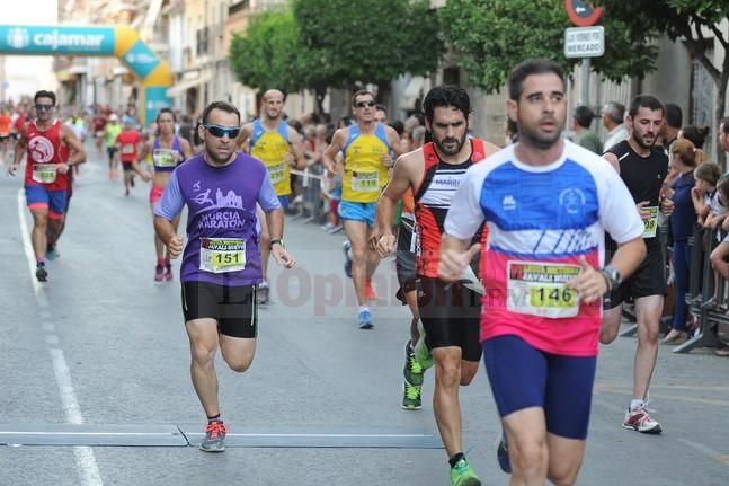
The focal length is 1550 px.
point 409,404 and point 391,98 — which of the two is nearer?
point 409,404

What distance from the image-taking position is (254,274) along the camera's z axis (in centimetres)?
827

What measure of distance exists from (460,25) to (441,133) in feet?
56.5

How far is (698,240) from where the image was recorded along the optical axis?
1247 cm

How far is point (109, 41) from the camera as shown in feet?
177

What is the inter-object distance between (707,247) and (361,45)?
20.4 m

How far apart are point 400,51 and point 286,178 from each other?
56.6 ft

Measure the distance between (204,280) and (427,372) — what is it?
3.15 metres

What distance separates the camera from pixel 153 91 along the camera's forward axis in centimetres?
5406

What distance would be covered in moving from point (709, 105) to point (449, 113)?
15.0 meters

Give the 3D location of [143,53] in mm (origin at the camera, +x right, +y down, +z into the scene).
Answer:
(-7686, -6590, 54181)

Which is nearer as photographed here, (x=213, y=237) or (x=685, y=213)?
(x=213, y=237)

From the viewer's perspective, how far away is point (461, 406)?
943cm

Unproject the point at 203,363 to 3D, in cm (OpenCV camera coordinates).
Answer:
(-82, 61, 795)

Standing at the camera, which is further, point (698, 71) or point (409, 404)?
point (698, 71)

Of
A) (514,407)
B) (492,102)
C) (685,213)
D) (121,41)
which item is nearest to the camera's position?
(514,407)

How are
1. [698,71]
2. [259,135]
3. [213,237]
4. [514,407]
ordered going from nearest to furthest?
[514,407] → [213,237] → [259,135] → [698,71]

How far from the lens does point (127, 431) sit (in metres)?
8.41

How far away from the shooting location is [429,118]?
303 inches

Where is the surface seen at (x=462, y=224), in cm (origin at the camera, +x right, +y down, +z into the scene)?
(36, -7, 573)

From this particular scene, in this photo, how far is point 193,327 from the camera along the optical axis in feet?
26.2

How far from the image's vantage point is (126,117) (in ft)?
152

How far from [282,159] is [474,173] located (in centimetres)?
973
